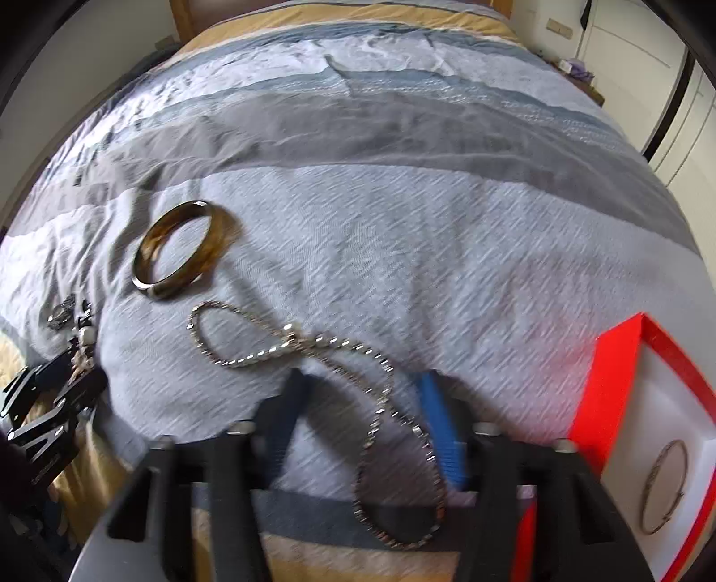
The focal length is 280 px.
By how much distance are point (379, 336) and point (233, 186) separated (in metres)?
0.142

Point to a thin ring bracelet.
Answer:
[664,485]

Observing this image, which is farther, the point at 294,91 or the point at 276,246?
the point at 294,91

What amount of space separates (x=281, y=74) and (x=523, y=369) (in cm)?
45.1

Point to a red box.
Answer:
(635, 416)

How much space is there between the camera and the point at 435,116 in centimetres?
19.2

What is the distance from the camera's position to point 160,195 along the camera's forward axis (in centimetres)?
17.2

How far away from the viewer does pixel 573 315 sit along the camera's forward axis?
0.114 m

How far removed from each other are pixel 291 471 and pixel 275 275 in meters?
0.090

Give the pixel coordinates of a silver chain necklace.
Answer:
[313, 353]

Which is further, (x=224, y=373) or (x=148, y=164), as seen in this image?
(x=148, y=164)

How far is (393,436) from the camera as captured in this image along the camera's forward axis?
101 millimetres

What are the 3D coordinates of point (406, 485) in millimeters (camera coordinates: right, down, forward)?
(17, 72, 93)

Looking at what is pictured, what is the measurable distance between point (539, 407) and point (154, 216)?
27.7 cm

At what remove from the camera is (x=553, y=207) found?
0.467 feet

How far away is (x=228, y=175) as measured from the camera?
0.550 feet

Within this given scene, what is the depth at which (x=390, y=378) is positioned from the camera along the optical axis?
109 millimetres

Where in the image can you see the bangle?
(183, 249)

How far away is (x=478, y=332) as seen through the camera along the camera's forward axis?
11.4cm

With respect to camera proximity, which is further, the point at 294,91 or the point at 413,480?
the point at 294,91

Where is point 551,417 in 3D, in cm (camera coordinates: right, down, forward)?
(8.6, 5.2, 9.8)
